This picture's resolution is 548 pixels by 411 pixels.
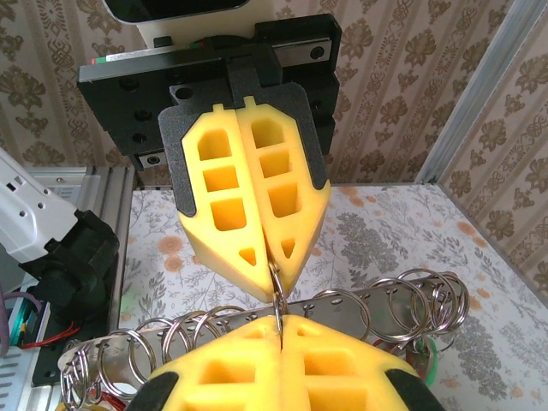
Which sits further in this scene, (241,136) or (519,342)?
(519,342)

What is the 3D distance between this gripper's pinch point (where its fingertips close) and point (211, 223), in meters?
0.039

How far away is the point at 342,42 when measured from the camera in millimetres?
609

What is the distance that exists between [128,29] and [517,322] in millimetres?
791

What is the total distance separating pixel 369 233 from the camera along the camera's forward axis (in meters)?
0.656

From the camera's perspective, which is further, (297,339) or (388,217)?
(388,217)

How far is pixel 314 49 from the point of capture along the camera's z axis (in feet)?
0.446

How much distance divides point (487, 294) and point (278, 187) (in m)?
0.629

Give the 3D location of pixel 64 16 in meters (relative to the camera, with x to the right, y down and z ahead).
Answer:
(-0.313, -0.278, 0.487)

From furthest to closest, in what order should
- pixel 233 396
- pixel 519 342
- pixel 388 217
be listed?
pixel 388 217
pixel 519 342
pixel 233 396

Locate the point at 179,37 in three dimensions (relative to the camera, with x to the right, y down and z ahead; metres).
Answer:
(-0.038, -0.066, 0.130)

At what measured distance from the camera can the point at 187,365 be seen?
6.7 cm

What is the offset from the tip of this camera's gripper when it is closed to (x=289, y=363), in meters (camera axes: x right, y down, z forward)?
(0.001, -0.004, -0.027)

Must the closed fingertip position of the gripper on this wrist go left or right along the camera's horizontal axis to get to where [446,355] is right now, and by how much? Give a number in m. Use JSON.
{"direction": "right", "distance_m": 0.248}

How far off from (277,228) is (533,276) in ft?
2.490

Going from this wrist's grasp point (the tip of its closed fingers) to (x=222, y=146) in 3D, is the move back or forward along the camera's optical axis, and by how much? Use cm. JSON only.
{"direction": "forward", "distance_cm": 2.2}

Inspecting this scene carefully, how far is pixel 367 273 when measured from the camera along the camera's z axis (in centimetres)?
57.8

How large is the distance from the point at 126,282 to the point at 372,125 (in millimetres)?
591

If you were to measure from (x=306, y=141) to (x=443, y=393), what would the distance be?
479 millimetres

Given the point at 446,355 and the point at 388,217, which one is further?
the point at 388,217

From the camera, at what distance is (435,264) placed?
62.3 cm

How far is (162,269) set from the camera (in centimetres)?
51.4

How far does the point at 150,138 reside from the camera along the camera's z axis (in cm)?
14.4

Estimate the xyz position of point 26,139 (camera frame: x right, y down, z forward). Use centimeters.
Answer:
(-44.9, -11.9, 59.4)

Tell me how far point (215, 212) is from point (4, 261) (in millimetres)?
533

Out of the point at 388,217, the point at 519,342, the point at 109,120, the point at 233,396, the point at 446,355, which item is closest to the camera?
the point at 233,396

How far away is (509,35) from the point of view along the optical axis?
25.77 inches
